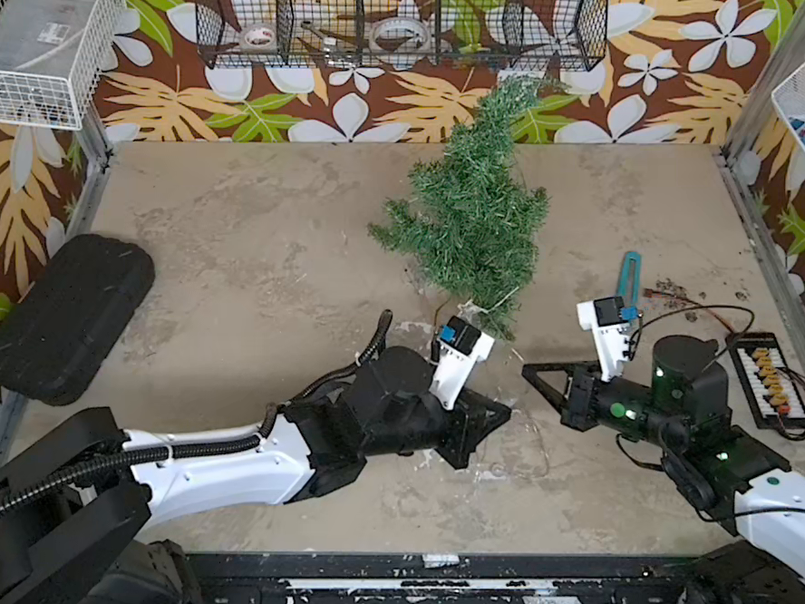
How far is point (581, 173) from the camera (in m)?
1.21
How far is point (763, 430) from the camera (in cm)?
89.8
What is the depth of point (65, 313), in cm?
95.4
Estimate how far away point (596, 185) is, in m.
1.19
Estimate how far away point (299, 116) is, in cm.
122.8
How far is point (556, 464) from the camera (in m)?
0.88
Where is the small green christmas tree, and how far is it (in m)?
(470, 219), 0.790 m
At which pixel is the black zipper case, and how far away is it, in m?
(78, 300), 0.956 m
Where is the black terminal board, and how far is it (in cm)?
(768, 381), 92.8 cm
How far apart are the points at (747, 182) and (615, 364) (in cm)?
70.3
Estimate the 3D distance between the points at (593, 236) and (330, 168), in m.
0.48
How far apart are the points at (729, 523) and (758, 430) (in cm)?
35.4
